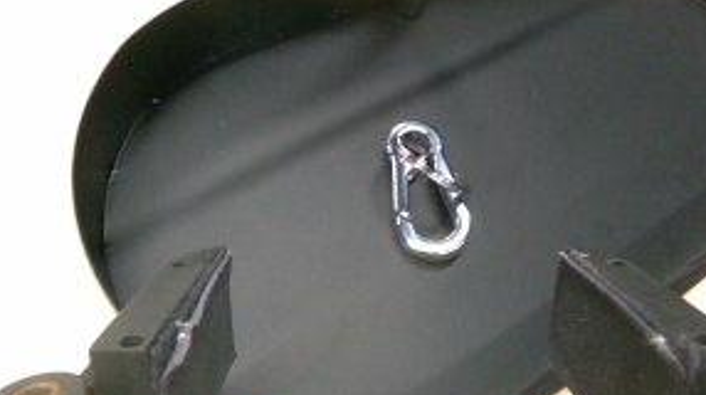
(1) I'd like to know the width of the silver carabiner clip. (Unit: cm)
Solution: 2.2 centimetres.
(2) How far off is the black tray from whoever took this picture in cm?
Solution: 22.3 centimetres.
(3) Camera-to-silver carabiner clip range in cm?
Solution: 18.4 centimetres.
